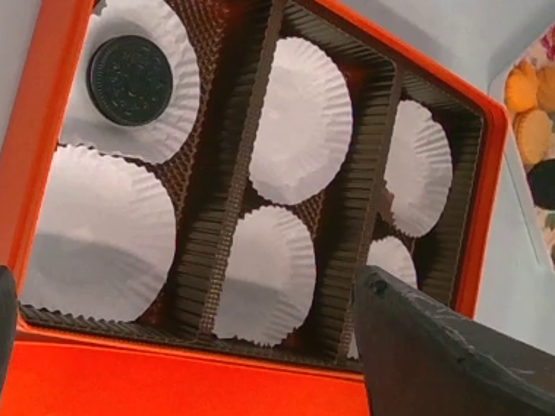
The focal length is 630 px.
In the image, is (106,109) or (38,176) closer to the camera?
(38,176)

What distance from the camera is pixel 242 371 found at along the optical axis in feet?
1.27

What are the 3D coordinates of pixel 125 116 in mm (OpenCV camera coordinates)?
(-77, -46, 310)

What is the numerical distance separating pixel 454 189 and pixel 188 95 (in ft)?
0.74

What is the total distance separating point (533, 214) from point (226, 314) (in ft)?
1.18

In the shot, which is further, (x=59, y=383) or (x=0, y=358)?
(x=59, y=383)

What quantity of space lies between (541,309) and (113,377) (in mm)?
454

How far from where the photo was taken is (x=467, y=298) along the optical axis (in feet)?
1.49

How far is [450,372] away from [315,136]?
0.31m

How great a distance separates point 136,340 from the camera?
285 mm

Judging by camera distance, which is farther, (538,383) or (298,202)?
(298,202)

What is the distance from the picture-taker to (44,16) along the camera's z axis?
282mm

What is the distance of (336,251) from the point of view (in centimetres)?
39.9

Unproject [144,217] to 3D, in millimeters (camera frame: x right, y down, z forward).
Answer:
(-71, 5, 324)

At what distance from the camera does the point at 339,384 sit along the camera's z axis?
44.6cm

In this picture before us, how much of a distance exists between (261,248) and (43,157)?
6.40 inches

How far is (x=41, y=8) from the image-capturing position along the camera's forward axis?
289 millimetres

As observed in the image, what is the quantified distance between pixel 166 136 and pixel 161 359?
4.88 inches

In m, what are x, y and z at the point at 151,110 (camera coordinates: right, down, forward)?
(-0.066, -0.051, 0.321)

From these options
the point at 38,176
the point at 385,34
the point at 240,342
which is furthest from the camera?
the point at 385,34

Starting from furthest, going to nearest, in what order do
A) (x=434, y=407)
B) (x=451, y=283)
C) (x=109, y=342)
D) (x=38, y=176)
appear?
(x=451, y=283)
(x=109, y=342)
(x=38, y=176)
(x=434, y=407)

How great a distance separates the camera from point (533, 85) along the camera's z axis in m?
0.58

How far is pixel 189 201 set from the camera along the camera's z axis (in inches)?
13.33
